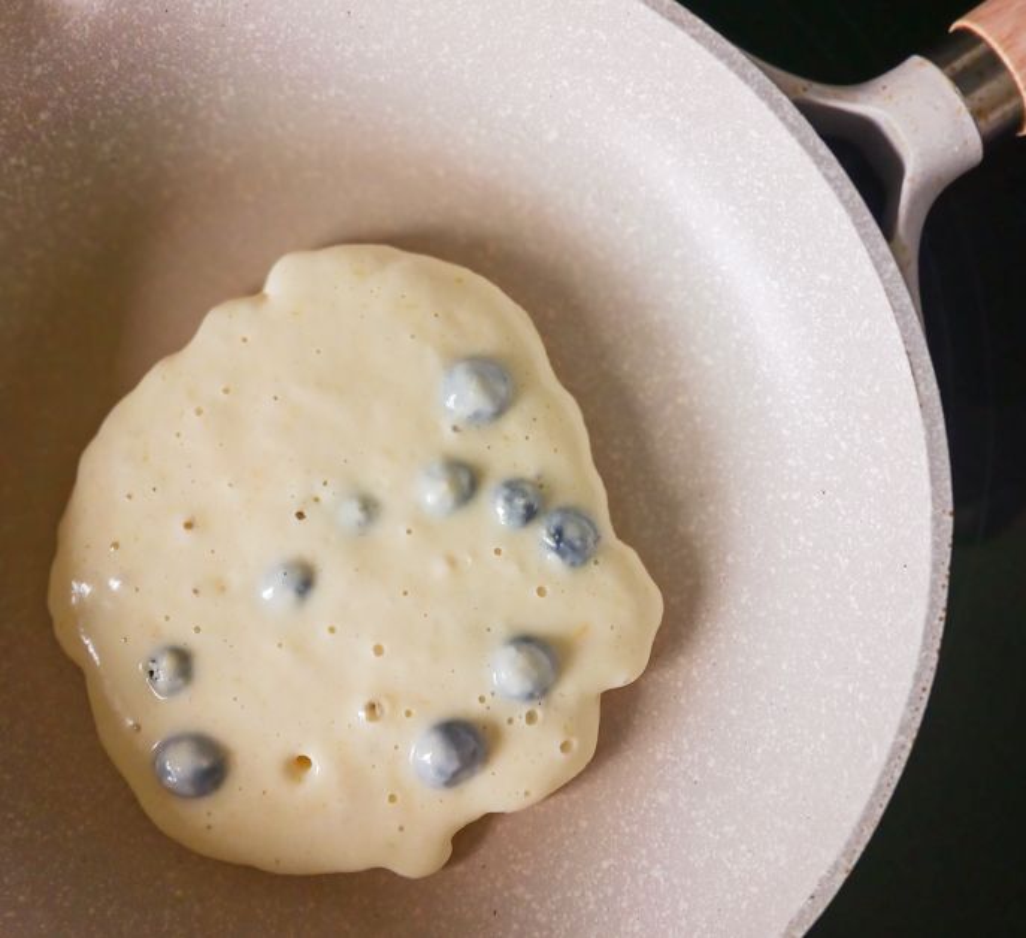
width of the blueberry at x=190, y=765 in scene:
14mm
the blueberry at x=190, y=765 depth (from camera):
269mm
